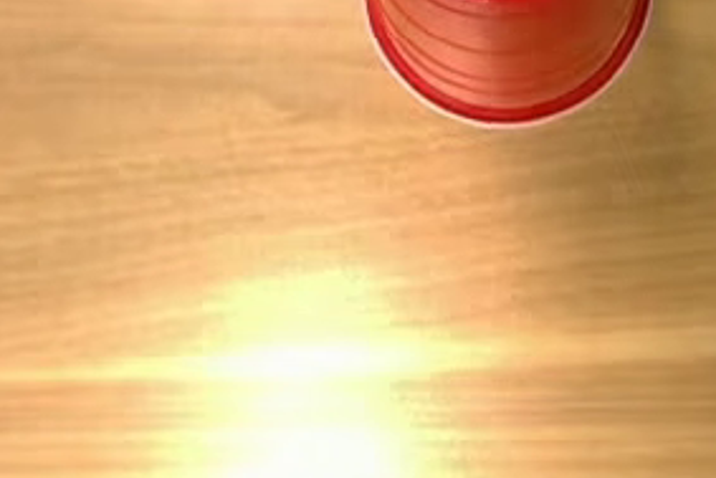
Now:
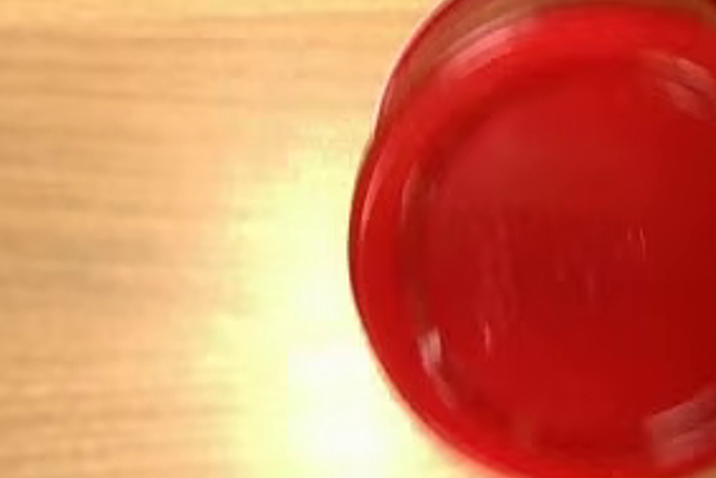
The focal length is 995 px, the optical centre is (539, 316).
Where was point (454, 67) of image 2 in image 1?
out of view
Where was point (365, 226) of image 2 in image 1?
out of view
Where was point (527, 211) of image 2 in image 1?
out of view
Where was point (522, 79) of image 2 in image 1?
out of view
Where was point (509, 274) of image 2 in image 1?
out of view
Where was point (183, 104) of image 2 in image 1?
out of view
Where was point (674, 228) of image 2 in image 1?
out of view
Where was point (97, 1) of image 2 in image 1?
out of view
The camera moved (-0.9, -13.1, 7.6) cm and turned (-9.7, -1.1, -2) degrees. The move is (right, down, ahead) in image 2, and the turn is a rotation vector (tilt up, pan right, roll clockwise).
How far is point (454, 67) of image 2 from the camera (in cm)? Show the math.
In image 1: out of view, so can't triangulate
Depth by eye: about 11.7 cm
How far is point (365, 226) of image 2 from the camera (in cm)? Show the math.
In image 1: out of view, so can't triangulate
Depth by eye: about 12.0 cm
